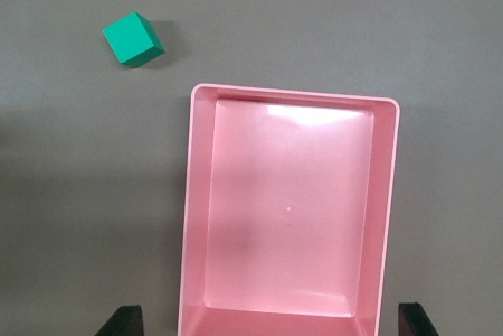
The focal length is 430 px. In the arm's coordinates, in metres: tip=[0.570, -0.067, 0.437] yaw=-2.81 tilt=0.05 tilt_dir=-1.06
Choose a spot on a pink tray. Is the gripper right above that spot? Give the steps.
Pink tray: pixel (291, 168)
Spot straight below the gripper: (292, 174)
Gap right in the picture ≈ -0.001 m
Gap up in the picture ≈ 0.009 m
Picture right, in the arm's axes = (cos(yaw), sin(yaw)) = (cos(-2.81), sin(-2.81)) = (-0.946, -0.326)
Picture up, in the arm's axes = (-sin(yaw), cos(yaw)) = (0.326, -0.946)
Move = gap right × picture right + gap up × picture up = -0.001 × (-0.946, -0.326) + 0.009 × (0.326, -0.946) = (0.004, -0.008) m
Goal = tip + move = (0.570, -0.067) + (0.004, -0.008) = (0.574, -0.075) m
Distance to move = √(0.004² + (-0.008)²) = 0.009 m
Lined up (within 0.02 m)? 0.009 < 0.02, so yes
